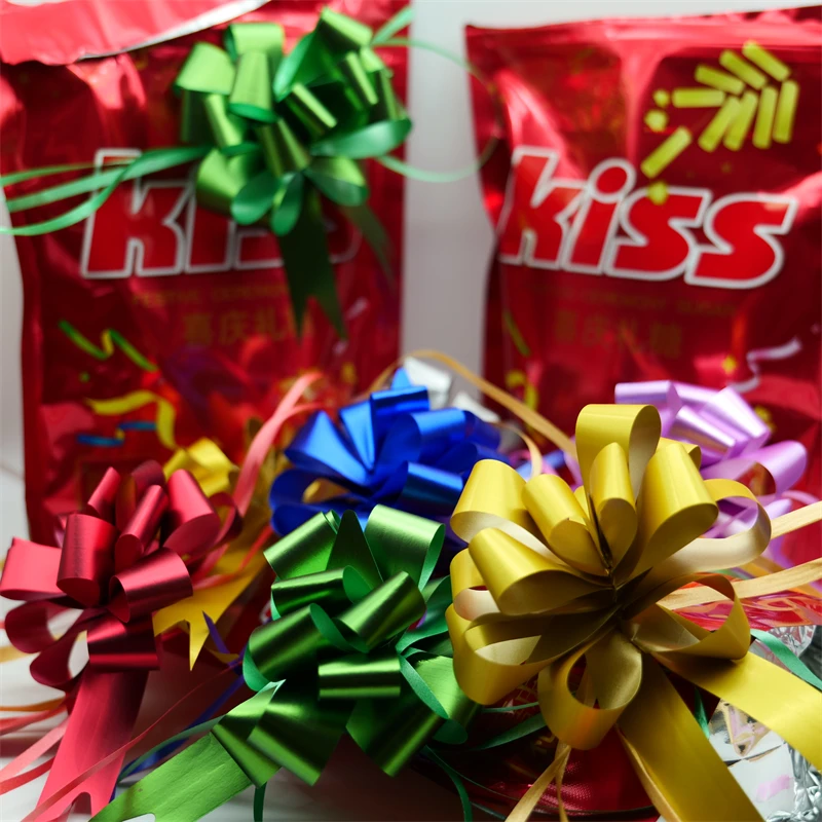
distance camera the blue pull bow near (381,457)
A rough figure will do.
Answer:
approximately 57 centimeters
